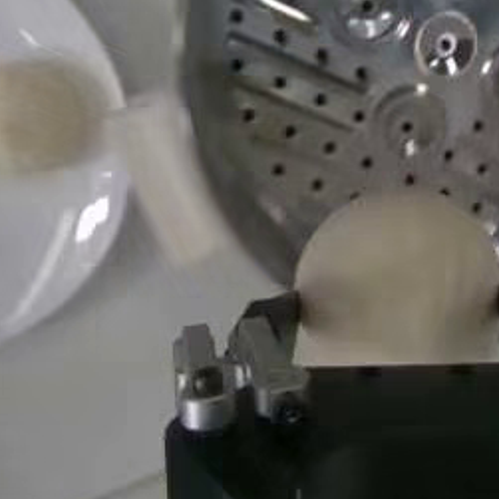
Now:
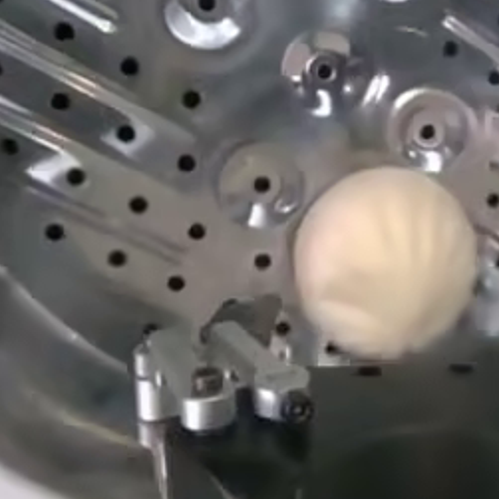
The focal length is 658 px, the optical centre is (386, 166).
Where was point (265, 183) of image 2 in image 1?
[409, 126]
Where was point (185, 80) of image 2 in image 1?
[356, 60]
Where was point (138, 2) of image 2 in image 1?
[324, 11]
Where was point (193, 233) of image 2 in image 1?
[365, 164]
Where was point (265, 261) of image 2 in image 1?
[410, 180]
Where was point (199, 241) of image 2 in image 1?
[369, 169]
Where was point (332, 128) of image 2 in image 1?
[453, 84]
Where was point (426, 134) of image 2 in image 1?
out of view
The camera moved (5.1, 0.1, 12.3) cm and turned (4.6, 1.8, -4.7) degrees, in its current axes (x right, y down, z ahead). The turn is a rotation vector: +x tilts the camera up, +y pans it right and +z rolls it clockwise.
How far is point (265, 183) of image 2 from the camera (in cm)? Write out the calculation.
Match in image 1: (409, 126)
Lens distortion: small
With the camera's turn undone = (409, 126) rotated by (-4.6, -1.8, 4.7) degrees = (389, 180)
Shift in x = 389 - 265 = 124 px
Pixels from centre = 389 - 386 = 3 px
Depth = (focal length × move right - pixels from centre × move ahead) / shift = (658 × 5.1 - 3 × 12.3) / 124 = (3355.8 - 36.9) / 124 = 3318.9 / 124 = 26.8 cm
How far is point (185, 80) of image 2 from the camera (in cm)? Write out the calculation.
Match in image 1: (356, 60)
Lens distortion: small
With the camera's turn undone = (356, 60) rotated by (-4.6, -1.8, 4.7) degrees = (342, 111)
Shift in x = 342 - 185 = 157 px
Pixels from centre = 342 - 386 = -44 px
Depth = (focal length × move right - pixels from centre × move ahead) / shift = (658 × 5.1 - (-44) × 12.3) / 157 = (3355.8 - (-541.2)) / 157 = 3897 / 157 = 24.8 cm
